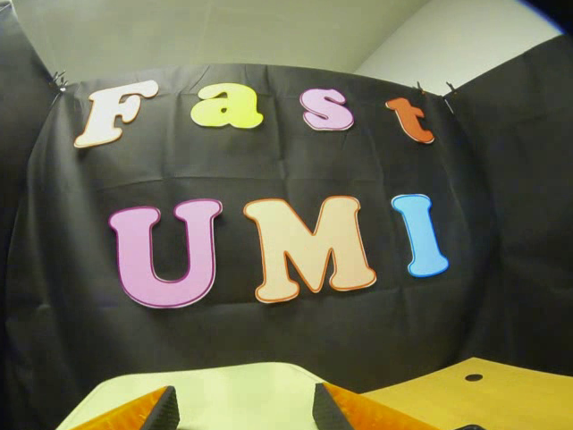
(1) What's the camera depth reading for the surface at [328, 55]? Reply in plain English.
Solution: Measured from the camera, the surface at [328, 55] is 77.3 inches away.
(2) How far is the surface at [35, 343] from where the picture was taken? Reply in plain English.
Solution: The surface at [35, 343] has a depth from the camera of 18.2 inches.
(3) Estimate the distance between the camera and the surface at [96, 81]. Reply in plain English.
Solution: The image puts the surface at [96, 81] at a depth of 31.4 inches.
(4) Give me the depth of the surface at [293, 78]. Reply in plain English.
Solution: The surface at [293, 78] lies at roughly 38.2 inches from the camera.
